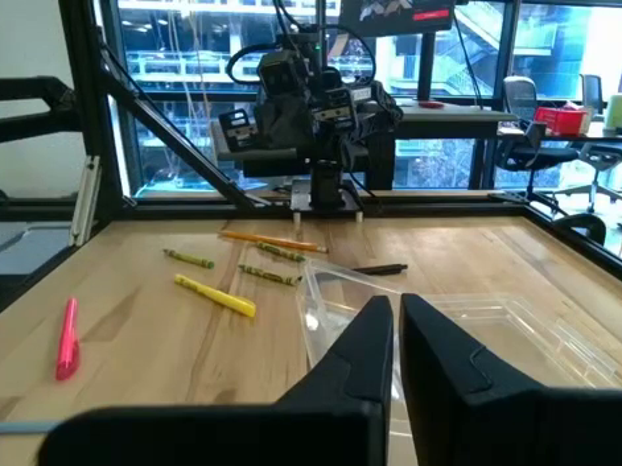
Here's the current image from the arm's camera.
Lateral offset direction of the yellow highlighter at x=239, y=304 relative to the TCP: left or right? It's left for the yellow highlighter at x=239, y=304.
What lateral offset do the fingertips have to make up to be aligned with the pink highlighter at x=69, y=343? Estimate: 0.265 metres left.
What's the depth to the pink highlighter at x=69, y=343? That's 0.383 metres.
Check the wrist cam and decide if the hand goes up or down to aim at the pink highlighter at x=69, y=343. Looks like down.
Along the gripper's forward direction, how far do the fingertips have left to the yellow highlighter at x=239, y=304? 0.310 metres forward.
